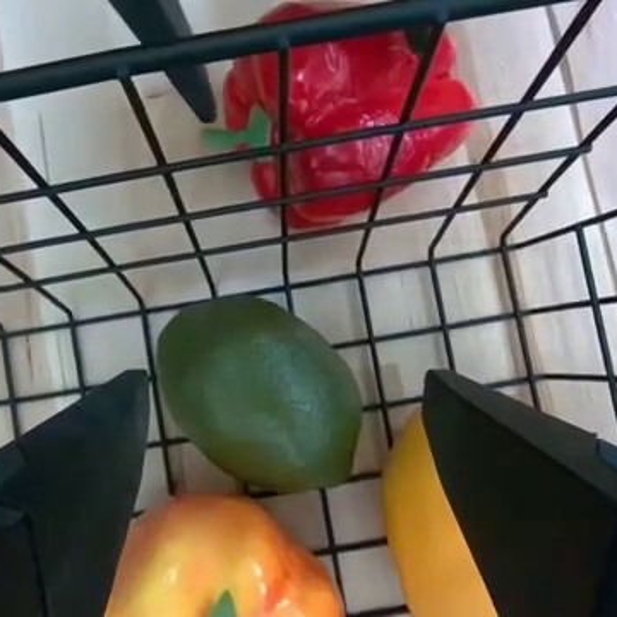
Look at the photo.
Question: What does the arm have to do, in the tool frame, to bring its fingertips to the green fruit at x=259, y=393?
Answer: 0.7 cm left, 2.7 cm down and 5.0 cm forward.

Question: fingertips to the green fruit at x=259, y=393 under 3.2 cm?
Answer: No.

